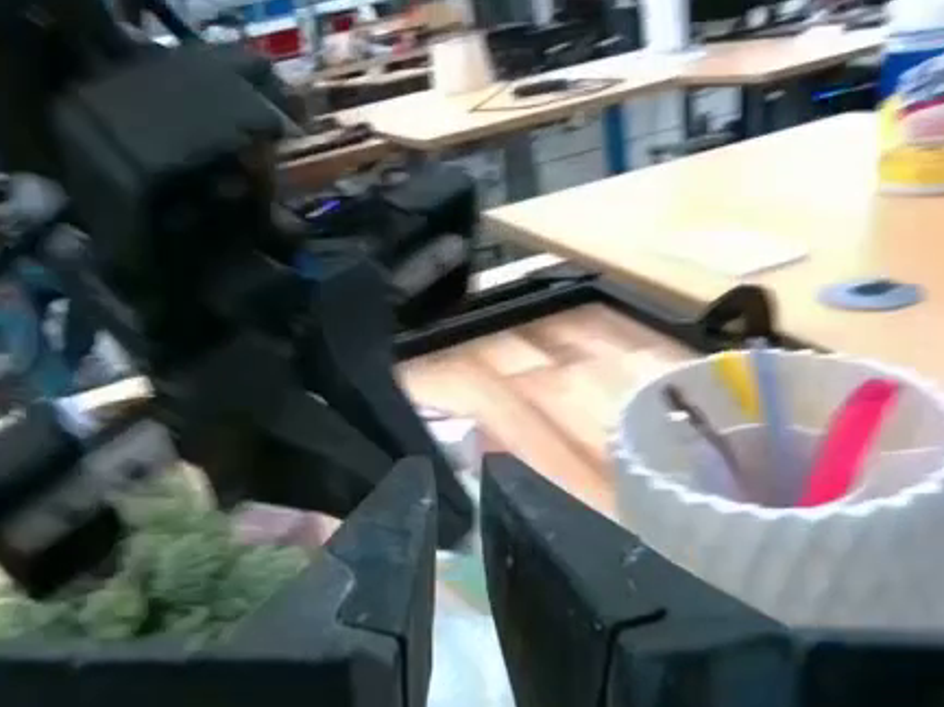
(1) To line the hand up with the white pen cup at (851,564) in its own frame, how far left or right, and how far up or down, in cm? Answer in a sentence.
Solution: The in-plane displacement from the gripper axis to the white pen cup at (851,564) amounts to 12.6 centimeters right and 7.1 centimeters down.
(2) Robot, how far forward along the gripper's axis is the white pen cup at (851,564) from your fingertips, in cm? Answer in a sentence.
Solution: Along where the gripper points, the separation between its tips and the white pen cup at (851,564) is 8.3 centimeters.
